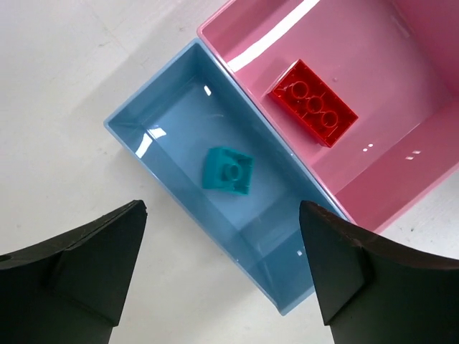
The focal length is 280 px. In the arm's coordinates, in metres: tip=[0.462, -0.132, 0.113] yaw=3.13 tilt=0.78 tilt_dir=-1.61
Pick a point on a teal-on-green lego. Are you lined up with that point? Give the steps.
Teal-on-green lego: at (228, 168)
Going straight down, the gripper lands at: (221, 186)
Error right in the image ≈ 0.006 m
Error up in the image ≈ 0.014 m
Image right, in the arm's axes = (cos(yaw), sin(yaw)) = (cos(3.13), sin(3.13)) = (-1.000, 0.012)
Image up, in the arm's axes = (-sin(yaw), cos(yaw)) = (-0.012, -1.000)
Move = error right · image right + error up · image up = 0.006 · (-1.000, 0.012) + 0.014 · (-0.012, -1.000) = (-0.006, -0.014) m
Goal = tip + move = (0.462, -0.132) + (-0.006, -0.014) = (0.456, -0.146) m
Distance to move = √((-0.006)² + (-0.014)²) = 0.015 m
Lined up (within 0.02 m)? 0.015 < 0.02, so yes
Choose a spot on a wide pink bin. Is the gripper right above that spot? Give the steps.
Wide pink bin: at (386, 54)
Going straight down, the gripper lands at: (221, 186)
Error right in the image ≈ 0.137 m
Error up in the image ≈ 0.106 m
Image right, in the arm's axes = (cos(yaw), sin(yaw)) = (cos(3.13), sin(3.13)) = (-1.000, 0.012)
Image up, in the arm's axes = (-sin(yaw), cos(yaw)) = (-0.012, -1.000)
Move = error right · image right + error up · image up = 0.137 · (-1.000, 0.012) + 0.106 · (-0.012, -1.000) = (-0.138, -0.104) m
Goal = tip + move = (0.462, -0.132) + (-0.138, -0.104) = (0.324, -0.236) m
Distance to move = √((-0.138)² + (-0.104)²) = 0.173 m
Lined up (within 0.02 m)? 0.173 ≥ 0.02, so no
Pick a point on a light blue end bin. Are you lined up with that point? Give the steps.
Light blue end bin: at (191, 109)
Going straight down, the gripper lands at: (221, 186)
Error right in the image ≈ -0.024 m
Error up in the image ≈ 0.061 m
Image right, in the arm's axes = (cos(yaw), sin(yaw)) = (cos(3.13), sin(3.13)) = (-1.000, 0.012)
Image up, in the arm's axes = (-sin(yaw), cos(yaw)) = (-0.012, -1.000)
Move = error right · image right + error up · image up = -0.024 · (-1.000, 0.012) + 0.061 · (-0.012, -1.000) = (0.023, -0.061) m
Goal = tip + move = (0.462, -0.132) + (0.023, -0.061) = (0.485, -0.193) m
Distance to move = √(0.023² + (-0.061)²) = 0.065 m
Lined up (within 0.02 m)? 0.065 ≥ 0.02, so no
